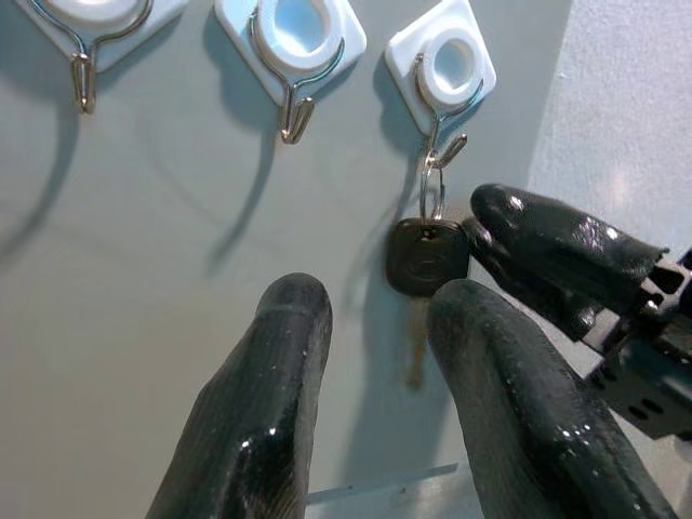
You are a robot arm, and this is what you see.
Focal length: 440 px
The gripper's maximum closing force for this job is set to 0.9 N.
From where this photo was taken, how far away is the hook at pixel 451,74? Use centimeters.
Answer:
Depth: 17.5 cm.
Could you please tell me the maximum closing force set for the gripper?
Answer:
0.9 N
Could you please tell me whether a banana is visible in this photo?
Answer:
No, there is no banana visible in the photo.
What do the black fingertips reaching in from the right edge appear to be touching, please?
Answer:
A key with a dark head
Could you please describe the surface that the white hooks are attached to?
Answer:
The white hooks are attached to a smooth, pale grey panel.
